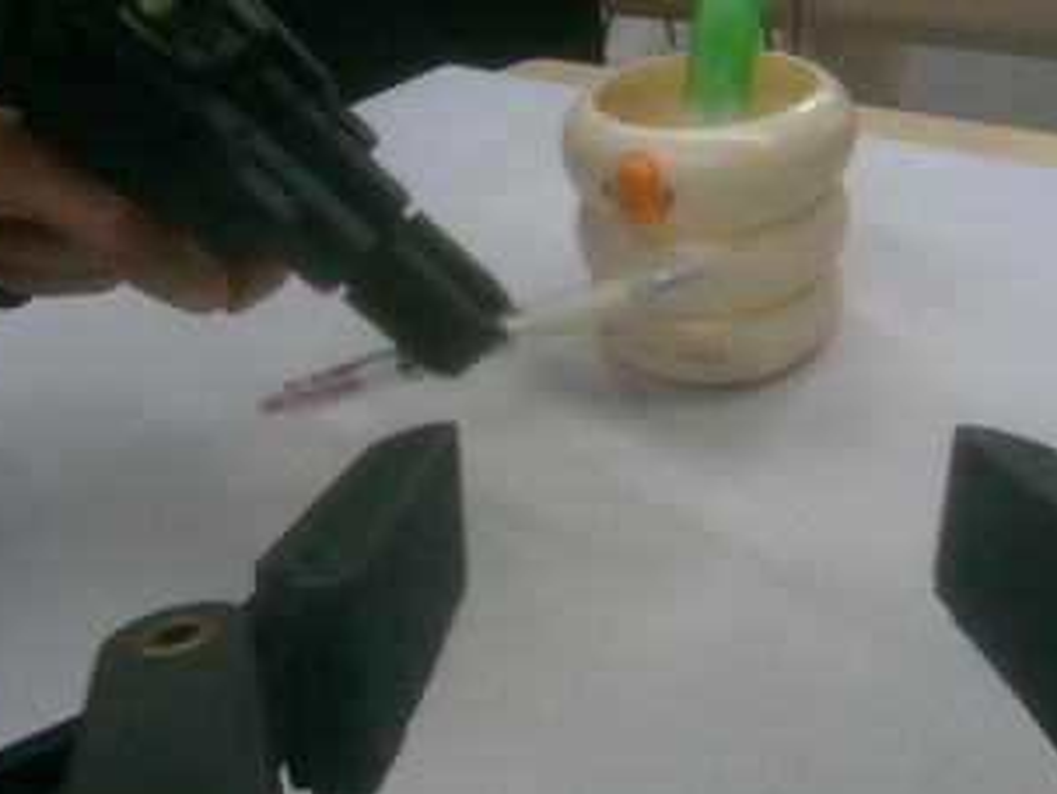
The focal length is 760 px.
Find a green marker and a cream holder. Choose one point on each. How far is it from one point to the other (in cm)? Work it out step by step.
Green marker: pixel (729, 57), depth ≈ 27.0 cm
Cream holder: pixel (719, 197), depth ≈ 23.6 cm
Offset in the image plane ≈ 6.1 cm
Depth offset = 27.0 − 23.6 = 3.4 cm
Distance = √(offset in the image plane² + depth offset²) = √(6.1² + 3.4²) = 7.0 cm
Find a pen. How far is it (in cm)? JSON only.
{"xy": [575, 309], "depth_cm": 21.8}
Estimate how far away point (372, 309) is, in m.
0.205
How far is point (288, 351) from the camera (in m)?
0.342
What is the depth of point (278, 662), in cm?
6.7
